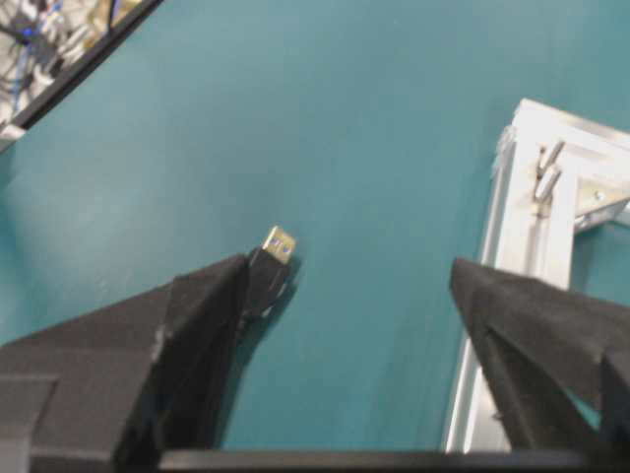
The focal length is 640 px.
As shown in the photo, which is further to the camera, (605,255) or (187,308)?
(605,255)

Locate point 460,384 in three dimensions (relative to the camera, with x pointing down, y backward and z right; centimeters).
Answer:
(5.0, -23.1, 5.4)

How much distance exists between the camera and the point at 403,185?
11.65 inches

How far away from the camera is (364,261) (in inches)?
10.53

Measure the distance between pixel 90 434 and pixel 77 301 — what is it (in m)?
0.183

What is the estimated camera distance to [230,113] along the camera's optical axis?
1.006 ft

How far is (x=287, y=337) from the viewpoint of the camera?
9.50 inches

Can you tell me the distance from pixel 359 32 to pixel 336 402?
0.220 m

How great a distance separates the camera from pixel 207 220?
10.54 inches

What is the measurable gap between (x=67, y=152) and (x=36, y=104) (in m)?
0.034

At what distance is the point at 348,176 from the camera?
0.964 ft

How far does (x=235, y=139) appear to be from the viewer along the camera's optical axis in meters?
0.297

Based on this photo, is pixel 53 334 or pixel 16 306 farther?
pixel 16 306

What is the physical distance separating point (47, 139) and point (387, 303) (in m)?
0.163

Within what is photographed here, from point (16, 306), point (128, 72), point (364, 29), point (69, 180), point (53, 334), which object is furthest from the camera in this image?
point (364, 29)

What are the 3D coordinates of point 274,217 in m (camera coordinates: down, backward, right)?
(-0.012, -0.274, -0.016)

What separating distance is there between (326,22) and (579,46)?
0.154 m

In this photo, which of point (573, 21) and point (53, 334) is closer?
point (53, 334)

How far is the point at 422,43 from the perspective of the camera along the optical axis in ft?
1.189

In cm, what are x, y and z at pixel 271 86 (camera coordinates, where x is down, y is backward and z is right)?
(-8.0, -32.3, -2.0)

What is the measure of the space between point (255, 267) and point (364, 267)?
0.156 ft

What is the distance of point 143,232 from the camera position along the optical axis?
10.22 inches

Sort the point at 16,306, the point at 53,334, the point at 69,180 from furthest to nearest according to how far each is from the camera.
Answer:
the point at 69,180
the point at 16,306
the point at 53,334
